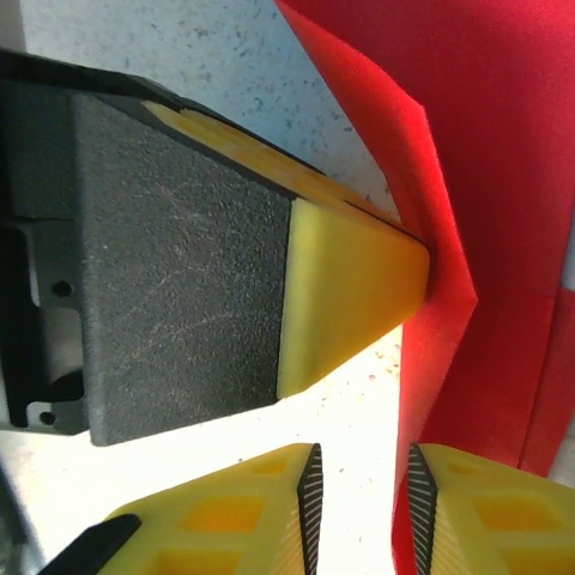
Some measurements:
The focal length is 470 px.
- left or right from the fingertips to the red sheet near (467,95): Right
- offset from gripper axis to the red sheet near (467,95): Right: 2.3 centimeters / up: 6.5 centimeters
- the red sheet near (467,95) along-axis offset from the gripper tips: 4.8 centimeters
